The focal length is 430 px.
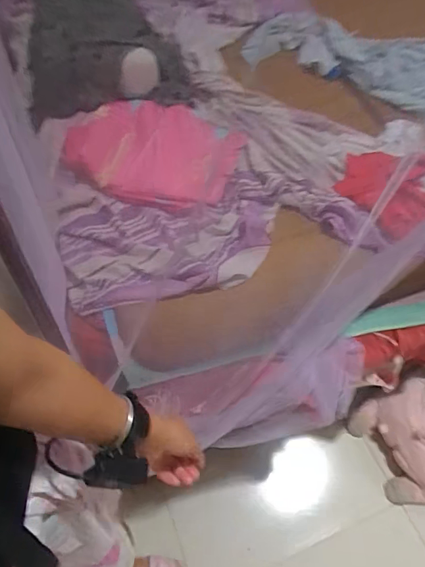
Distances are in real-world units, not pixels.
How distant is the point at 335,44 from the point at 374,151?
420mm

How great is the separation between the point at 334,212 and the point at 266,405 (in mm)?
480

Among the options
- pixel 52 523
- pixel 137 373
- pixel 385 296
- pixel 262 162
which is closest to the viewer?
pixel 52 523

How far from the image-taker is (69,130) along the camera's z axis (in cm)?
116.5

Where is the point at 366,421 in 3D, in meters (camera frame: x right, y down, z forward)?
(0.438, 0.392, 1.229)

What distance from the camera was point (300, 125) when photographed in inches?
47.43

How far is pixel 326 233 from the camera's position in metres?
0.988

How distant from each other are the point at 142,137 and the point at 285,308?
2.003ft

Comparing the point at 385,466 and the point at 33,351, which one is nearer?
the point at 33,351

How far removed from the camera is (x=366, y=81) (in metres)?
1.367

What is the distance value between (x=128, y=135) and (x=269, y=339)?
2.221ft

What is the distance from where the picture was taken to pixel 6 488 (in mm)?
434

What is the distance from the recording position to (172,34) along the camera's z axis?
1421mm

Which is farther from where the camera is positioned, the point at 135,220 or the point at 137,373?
the point at 135,220

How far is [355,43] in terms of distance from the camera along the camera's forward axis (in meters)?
1.295

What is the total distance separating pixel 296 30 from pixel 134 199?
2.724 feet

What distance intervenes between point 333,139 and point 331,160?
0.069 m

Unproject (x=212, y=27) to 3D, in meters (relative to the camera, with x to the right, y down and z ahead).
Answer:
(0.001, -0.941, 1.588)

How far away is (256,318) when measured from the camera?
0.880 meters

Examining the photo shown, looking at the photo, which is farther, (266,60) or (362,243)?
(266,60)

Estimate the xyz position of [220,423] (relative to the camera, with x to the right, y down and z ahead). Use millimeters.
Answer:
(15, 263, 814)

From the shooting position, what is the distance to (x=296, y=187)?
1072 millimetres

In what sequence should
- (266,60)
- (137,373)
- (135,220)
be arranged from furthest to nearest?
(266,60), (135,220), (137,373)
